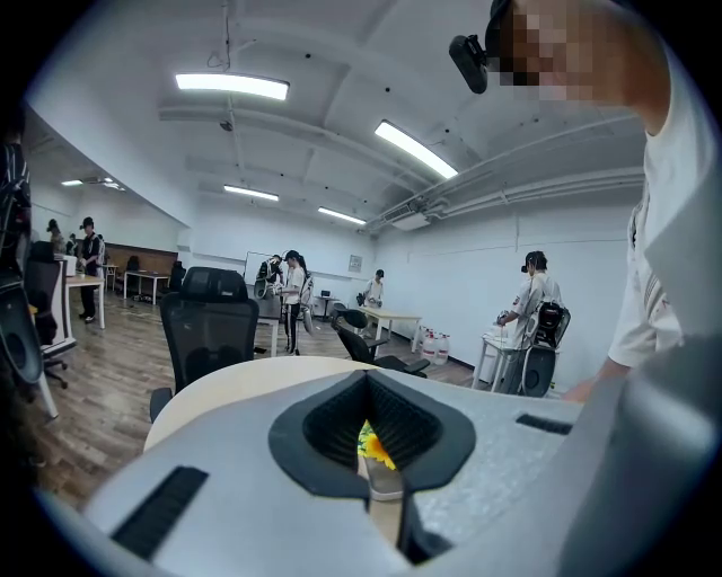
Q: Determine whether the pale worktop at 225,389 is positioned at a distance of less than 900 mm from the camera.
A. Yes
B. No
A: A
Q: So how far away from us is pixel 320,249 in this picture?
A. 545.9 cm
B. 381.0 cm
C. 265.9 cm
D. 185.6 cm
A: A
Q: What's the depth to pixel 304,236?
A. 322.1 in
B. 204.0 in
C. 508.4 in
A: B
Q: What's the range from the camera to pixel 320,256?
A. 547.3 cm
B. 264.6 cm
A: A
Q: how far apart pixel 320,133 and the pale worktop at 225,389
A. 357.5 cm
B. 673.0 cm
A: A
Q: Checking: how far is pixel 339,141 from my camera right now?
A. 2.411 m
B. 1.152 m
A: A
